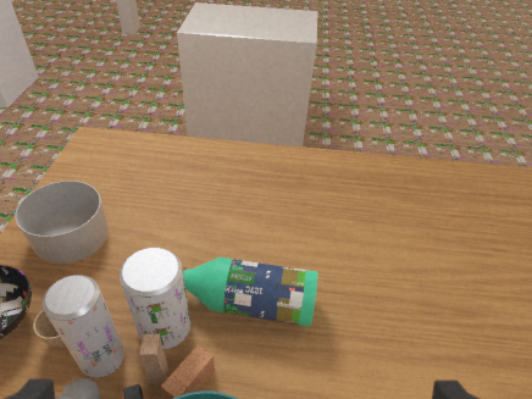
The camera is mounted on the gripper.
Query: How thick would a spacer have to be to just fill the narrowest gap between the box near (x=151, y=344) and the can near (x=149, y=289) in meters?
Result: ~0.021 m
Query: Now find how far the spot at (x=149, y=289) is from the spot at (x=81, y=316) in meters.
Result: ~0.068 m
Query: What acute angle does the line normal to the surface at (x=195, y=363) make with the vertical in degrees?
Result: ~1 deg
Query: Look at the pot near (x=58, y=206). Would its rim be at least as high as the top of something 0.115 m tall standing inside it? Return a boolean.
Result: false
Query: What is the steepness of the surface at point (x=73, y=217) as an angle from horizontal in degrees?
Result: ~0 deg
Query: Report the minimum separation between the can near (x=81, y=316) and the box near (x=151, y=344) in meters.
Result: ~0.037 m
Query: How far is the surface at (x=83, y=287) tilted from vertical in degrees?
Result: ~90 deg
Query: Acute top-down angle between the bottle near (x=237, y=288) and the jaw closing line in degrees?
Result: ~10 deg
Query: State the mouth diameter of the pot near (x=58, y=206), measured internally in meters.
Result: ~0.112 m
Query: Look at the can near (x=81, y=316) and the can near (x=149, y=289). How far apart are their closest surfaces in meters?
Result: ~0.021 m
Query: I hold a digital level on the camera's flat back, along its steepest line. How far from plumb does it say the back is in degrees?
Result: ~42 deg
